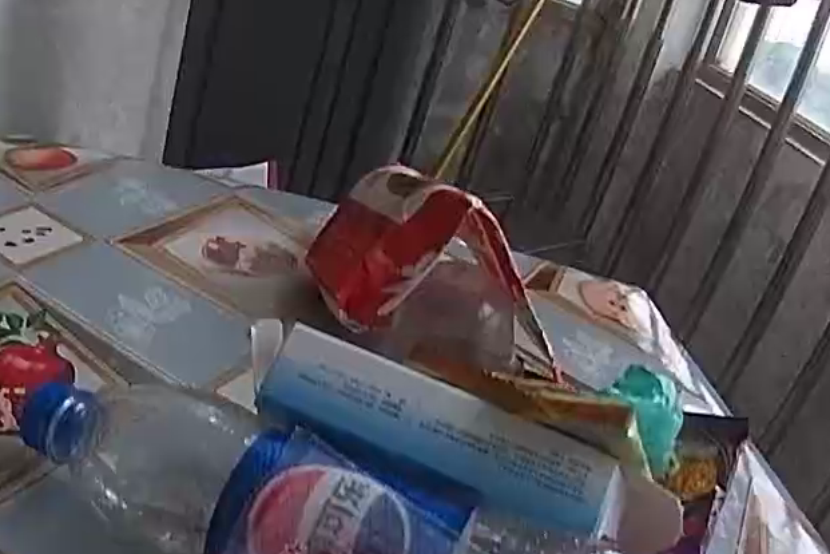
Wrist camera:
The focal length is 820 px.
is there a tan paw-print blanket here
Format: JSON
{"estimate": false}
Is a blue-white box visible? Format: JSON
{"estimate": true}
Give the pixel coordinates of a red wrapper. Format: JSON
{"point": [408, 260]}
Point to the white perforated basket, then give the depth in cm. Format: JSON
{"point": null, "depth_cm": null}
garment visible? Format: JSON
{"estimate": false}
